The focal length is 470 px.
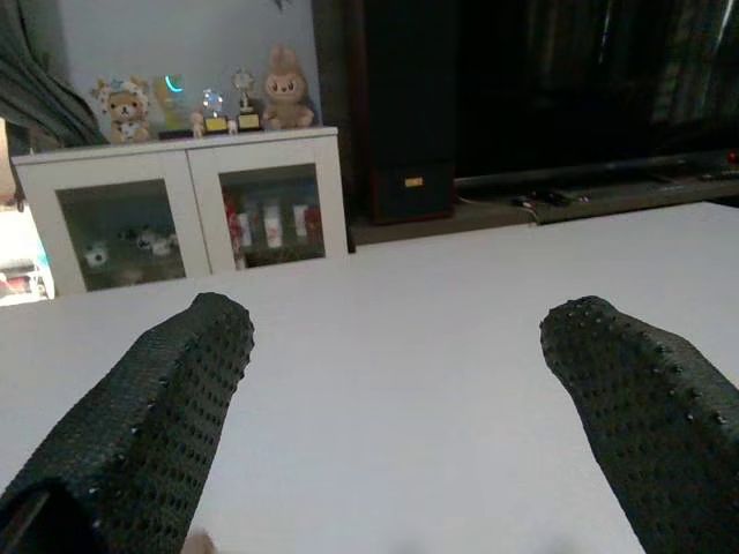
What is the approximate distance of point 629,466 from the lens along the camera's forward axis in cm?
7.6

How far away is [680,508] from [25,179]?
1188 mm

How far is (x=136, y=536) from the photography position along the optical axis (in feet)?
0.199

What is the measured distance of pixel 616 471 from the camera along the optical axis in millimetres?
80

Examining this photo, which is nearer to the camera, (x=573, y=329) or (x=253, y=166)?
(x=573, y=329)

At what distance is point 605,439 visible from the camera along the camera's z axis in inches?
3.27

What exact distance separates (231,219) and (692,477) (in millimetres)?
1102

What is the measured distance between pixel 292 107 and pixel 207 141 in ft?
0.999

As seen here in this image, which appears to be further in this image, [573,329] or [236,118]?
[236,118]

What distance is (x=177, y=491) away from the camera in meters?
0.070

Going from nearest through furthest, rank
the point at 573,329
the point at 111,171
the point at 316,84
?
the point at 573,329
the point at 111,171
the point at 316,84

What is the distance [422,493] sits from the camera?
0.892ft

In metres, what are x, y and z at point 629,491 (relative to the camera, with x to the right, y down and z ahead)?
(0.044, 0.037, 0.077)

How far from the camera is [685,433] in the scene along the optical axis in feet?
0.210

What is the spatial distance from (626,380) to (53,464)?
8.4 cm

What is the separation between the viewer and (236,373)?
9.3 cm

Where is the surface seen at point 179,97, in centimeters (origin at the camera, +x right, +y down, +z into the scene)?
(-48.1, -44.2, 119.6)

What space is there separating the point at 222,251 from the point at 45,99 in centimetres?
58.3

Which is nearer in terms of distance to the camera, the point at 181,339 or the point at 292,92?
the point at 181,339

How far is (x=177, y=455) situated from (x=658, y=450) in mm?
72

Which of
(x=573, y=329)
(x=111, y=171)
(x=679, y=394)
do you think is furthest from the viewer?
(x=111, y=171)

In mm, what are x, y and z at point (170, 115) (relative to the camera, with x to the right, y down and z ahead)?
(-506, -395, 1201)

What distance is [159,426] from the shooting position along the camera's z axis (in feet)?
0.211
